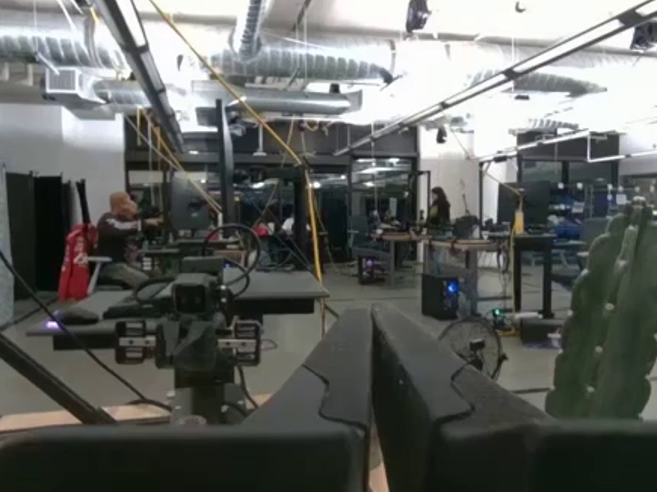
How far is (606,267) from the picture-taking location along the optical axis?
356 mm

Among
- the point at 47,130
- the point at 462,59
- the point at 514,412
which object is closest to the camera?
the point at 514,412

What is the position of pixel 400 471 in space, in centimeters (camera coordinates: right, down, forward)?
(1.2, 3.8, 8.2)

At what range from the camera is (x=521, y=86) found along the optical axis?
5140mm

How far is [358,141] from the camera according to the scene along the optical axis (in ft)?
19.18

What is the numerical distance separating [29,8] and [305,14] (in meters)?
2.46

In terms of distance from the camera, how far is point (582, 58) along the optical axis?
4861 mm

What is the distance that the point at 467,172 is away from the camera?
5742 millimetres

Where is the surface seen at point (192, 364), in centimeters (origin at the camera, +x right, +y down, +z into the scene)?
(-16.0, 14.0, 57.8)

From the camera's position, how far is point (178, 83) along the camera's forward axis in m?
5.04

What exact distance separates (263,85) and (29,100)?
2.54m

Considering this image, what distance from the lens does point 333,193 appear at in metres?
5.92

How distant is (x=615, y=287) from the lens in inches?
13.80

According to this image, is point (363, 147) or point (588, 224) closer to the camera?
point (588, 224)

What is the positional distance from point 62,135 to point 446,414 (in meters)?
6.17

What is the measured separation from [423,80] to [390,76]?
690 mm

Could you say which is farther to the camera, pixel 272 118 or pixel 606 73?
pixel 272 118

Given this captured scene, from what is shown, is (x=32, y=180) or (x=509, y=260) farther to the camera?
(x=32, y=180)

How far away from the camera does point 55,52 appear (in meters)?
4.33

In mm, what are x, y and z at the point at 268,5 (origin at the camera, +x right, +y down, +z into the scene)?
(-485, -1934, 3891)

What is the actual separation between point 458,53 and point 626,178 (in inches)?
92.62

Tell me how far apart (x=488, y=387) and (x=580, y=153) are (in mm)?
6192

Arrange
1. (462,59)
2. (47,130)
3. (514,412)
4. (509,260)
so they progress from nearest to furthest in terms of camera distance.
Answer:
(514,412), (509,260), (462,59), (47,130)
